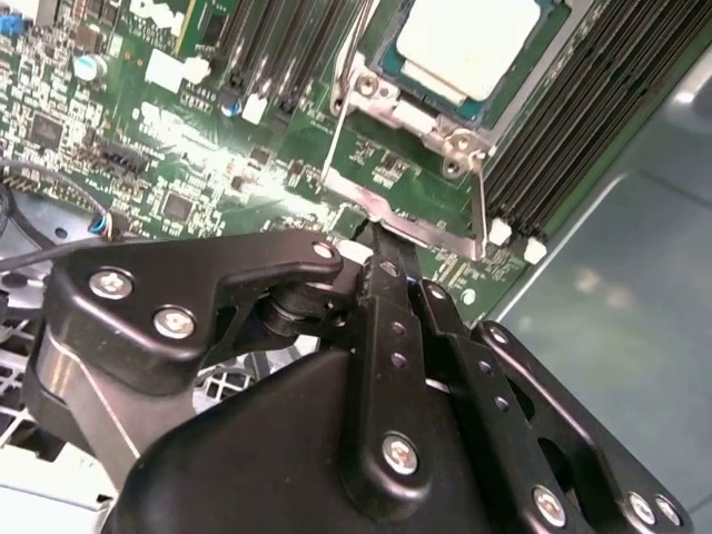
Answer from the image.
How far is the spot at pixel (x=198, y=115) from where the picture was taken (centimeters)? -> I'd say 18 centimeters.
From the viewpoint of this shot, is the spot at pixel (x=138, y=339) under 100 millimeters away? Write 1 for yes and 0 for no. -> 1
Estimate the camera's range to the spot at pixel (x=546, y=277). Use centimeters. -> Maybe 21 centimeters.
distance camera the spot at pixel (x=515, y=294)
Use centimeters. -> Its depth is about 22 centimeters.
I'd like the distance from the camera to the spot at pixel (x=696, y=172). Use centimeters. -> I'd say 16 centimeters.
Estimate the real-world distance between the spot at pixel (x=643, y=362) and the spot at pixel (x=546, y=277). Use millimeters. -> Around 67 millimeters, point to point.
